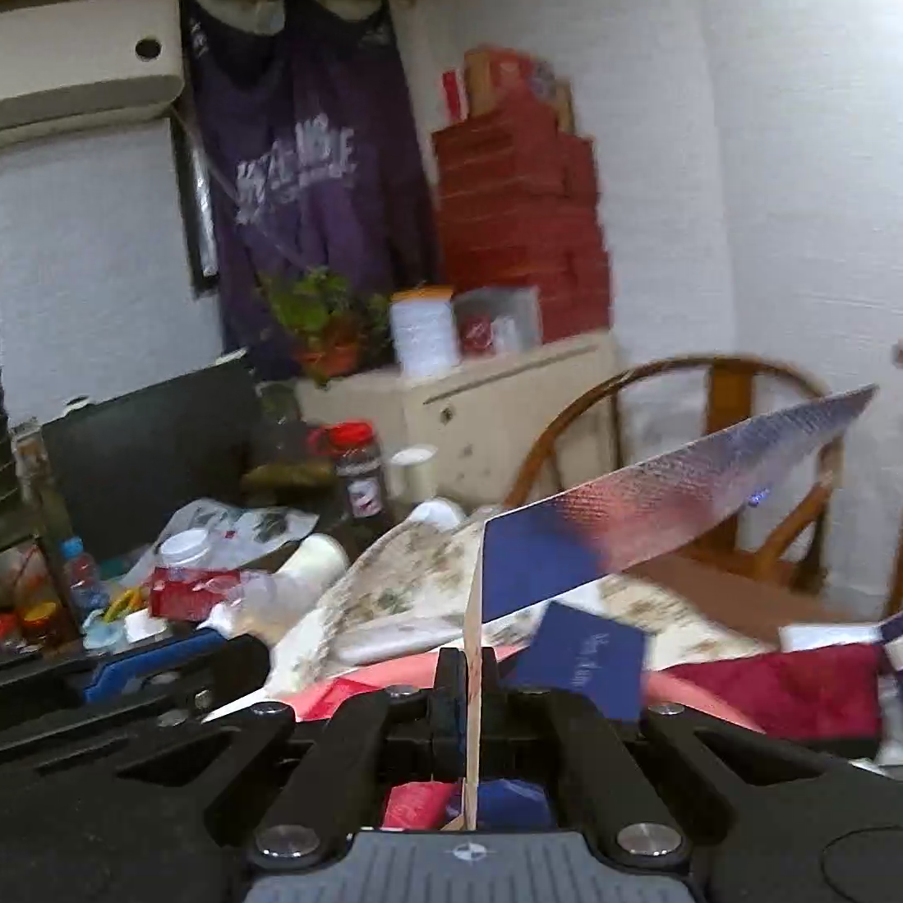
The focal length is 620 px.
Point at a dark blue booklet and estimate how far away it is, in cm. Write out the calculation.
Position in the image: (583, 656)
Edges: (530, 641), (642, 678)
Apparent size = √((642 − 530)² + (678 − 641)²) = 118 px
Physical size ≈ 5.9 cm
Depth = focal length × physical size ÷ apparent size = 620 × 5.9 ÷ 118 = 31.0 cm
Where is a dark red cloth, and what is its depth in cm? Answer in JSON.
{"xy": [789, 689], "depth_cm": 40.2}
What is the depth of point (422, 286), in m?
1.379
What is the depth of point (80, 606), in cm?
79.2
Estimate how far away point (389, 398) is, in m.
1.131
